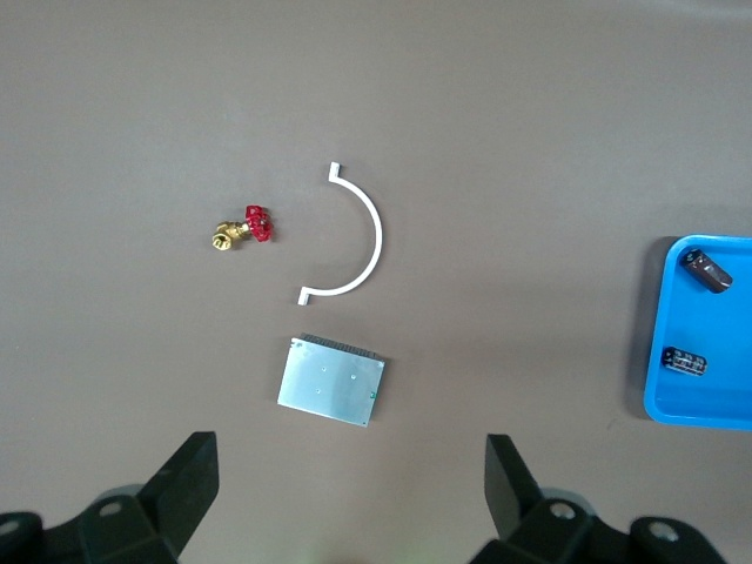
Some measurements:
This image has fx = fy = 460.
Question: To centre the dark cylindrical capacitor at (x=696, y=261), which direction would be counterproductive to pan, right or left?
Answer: Left.

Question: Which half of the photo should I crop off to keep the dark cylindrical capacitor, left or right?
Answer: Left.

